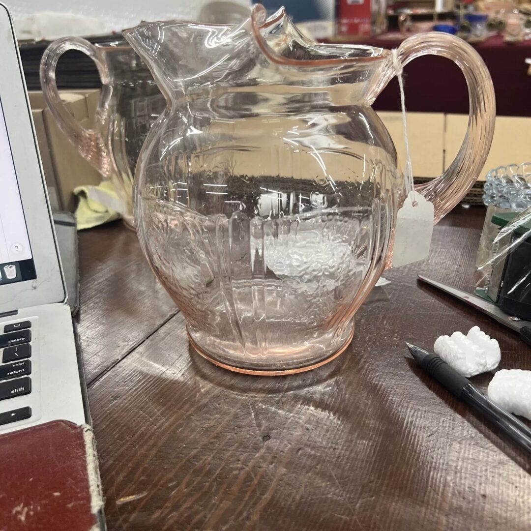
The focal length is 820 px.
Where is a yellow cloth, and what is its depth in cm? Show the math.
Position in the image: (94, 206)
Opposite edges: (79, 230), (110, 181)
Size in pixels = sqrt((110 - 79)^2 + (230 - 181)^2) = 58 px
Real size ≈ 5.4 cm
Depth = focal length * real size / size in pixels = 820 * 5.4 / 58 = 76.3 cm
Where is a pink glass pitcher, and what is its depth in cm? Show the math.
Position in the image: (280, 183)
Opposite edges: (230, 368), (318, 44)
Size in pixels = sqrt((318 - 230)^2 + (368 - 44)^2) = 336 px
Real size ≈ 20.5 cm
Depth = focal length * real size / size in pixels = 820 * 20.5 / 336 = 50.0 cm
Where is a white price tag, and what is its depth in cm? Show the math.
Position in the image: (413, 230)
Opposite edges: (404, 265), (420, 194)
Size in pixels = sqrt((420 - 404)^2 + (265 - 194)^2) = 73 px
Real size ≈ 4.6 cm
Depth = focal length * real size / size in pixels = 820 * 4.6 / 73 = 51.7 cm
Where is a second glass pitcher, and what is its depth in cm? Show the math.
Position in the image: (112, 112)
Opposite edges: (86, 40), (132, 226)
Size in pixels = sqrt((132 - 86)^2 + (226 - 40)^2) = 192 px
Real size ≈ 16.1 cm
Depth = focal length * real size / size in pixels = 820 * 16.1 / 192 = 68.8 cm
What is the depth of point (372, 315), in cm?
57.5
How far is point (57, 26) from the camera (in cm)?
100.1
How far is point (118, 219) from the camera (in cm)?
77.8
